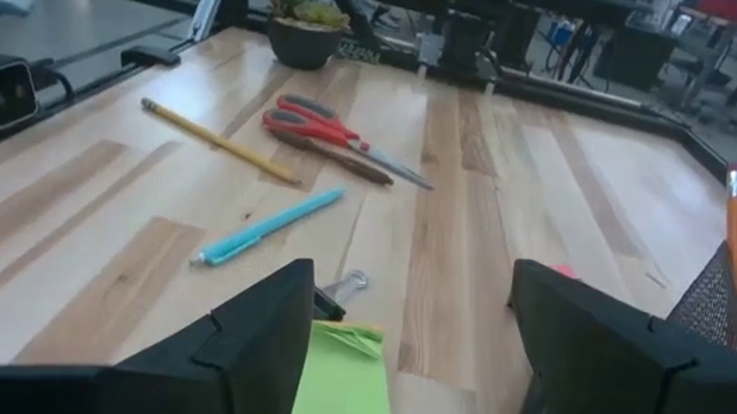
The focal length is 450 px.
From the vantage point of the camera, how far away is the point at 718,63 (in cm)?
359.1

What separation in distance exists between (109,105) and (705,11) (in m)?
4.39

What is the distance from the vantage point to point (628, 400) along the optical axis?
0.07 metres

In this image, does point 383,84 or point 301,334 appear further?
point 383,84

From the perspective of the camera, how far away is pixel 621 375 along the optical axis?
67 millimetres

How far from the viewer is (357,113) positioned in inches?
20.77

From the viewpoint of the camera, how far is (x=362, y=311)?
0.913 ft

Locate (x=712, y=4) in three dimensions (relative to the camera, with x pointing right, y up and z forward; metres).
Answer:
(2.663, 1.564, 3.403)

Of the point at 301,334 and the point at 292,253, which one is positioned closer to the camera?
the point at 301,334

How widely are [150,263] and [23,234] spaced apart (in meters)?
0.08

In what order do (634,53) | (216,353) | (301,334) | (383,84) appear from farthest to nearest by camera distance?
(634,53) → (383,84) → (301,334) → (216,353)

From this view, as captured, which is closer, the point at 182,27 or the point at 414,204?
the point at 414,204

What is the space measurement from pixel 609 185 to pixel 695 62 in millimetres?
4282

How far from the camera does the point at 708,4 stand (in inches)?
134.40

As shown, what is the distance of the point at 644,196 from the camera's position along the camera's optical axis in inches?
19.92

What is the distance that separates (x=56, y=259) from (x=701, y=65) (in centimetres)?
468.8

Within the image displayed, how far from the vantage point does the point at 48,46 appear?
8.520 feet

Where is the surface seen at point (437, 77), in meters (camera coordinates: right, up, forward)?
(0.109, 0.206, 0.712)

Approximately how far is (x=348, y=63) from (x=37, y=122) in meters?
0.42

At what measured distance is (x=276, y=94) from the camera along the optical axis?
0.53 metres

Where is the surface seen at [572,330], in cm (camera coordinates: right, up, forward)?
(3.6, -2.2, 7.9)

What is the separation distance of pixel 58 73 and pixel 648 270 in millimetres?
551

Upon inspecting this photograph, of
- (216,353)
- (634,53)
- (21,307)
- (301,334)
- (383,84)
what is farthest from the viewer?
(634,53)
